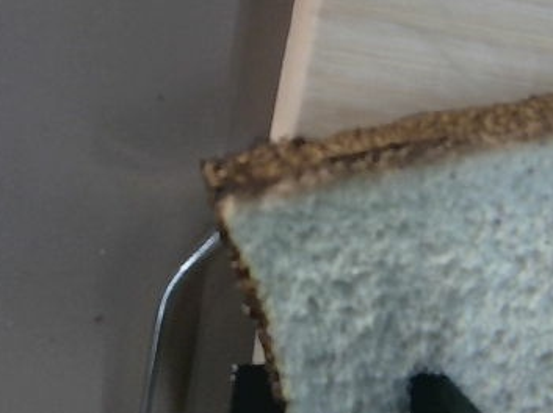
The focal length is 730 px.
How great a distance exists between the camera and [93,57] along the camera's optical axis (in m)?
0.140

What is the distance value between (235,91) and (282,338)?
0.163 feet

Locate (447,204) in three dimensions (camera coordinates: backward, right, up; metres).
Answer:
(-0.127, 0.030, 0.000)

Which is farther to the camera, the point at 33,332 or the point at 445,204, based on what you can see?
the point at 33,332

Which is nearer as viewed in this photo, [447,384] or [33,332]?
[447,384]

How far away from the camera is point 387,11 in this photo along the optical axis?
0.132 meters

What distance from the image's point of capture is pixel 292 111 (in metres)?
0.136

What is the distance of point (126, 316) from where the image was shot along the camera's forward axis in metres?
0.161

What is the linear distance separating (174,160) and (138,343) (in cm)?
4.3

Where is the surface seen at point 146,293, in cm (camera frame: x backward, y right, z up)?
(-16.0, -2.8, -1.9)

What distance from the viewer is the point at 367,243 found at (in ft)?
0.416

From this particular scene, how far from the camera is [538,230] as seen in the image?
13.2cm

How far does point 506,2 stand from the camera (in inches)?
5.30

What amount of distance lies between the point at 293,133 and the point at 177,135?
0.084ft

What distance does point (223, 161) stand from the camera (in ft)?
0.415

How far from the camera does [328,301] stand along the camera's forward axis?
129mm

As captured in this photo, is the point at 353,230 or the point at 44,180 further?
the point at 44,180

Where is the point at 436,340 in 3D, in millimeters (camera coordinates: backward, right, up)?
(-136, 30, -25)

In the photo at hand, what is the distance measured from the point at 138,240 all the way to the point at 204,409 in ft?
0.146

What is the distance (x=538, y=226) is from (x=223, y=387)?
0.080 metres
